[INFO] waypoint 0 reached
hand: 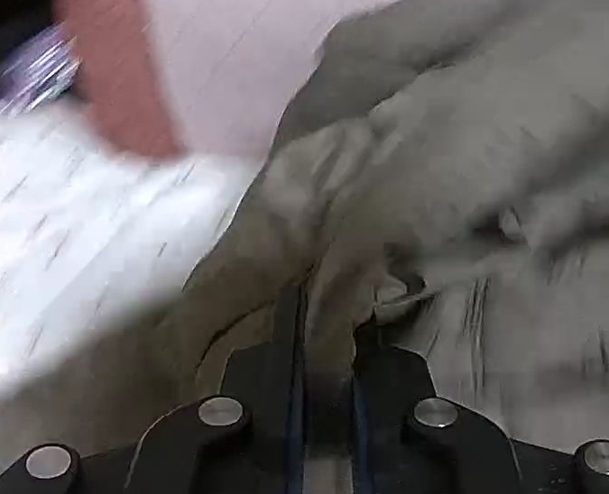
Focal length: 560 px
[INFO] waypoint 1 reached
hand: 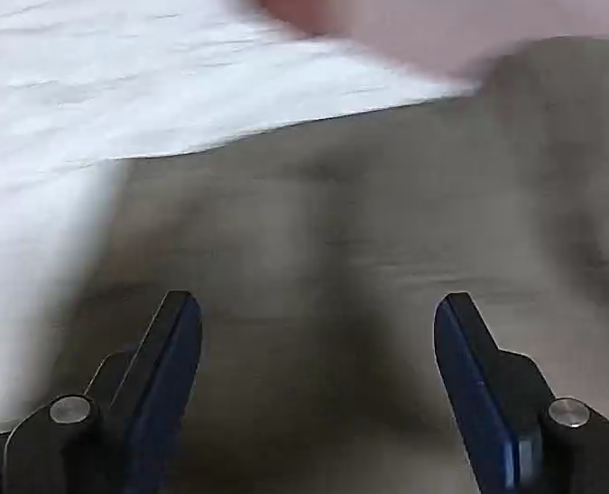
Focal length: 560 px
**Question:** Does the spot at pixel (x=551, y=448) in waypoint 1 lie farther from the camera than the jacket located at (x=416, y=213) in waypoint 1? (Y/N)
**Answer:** N

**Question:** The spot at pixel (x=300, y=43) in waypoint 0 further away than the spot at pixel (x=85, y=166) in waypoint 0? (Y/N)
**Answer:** N

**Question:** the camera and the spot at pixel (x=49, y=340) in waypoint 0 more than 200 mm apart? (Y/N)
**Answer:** Y

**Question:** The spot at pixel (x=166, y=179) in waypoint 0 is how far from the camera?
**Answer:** About 403 mm

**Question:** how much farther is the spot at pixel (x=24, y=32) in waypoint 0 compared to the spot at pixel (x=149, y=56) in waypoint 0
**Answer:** About 70 mm

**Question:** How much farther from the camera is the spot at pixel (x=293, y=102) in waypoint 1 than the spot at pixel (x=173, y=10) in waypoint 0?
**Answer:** 53 mm

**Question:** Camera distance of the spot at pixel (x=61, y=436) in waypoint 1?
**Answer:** About 72 mm

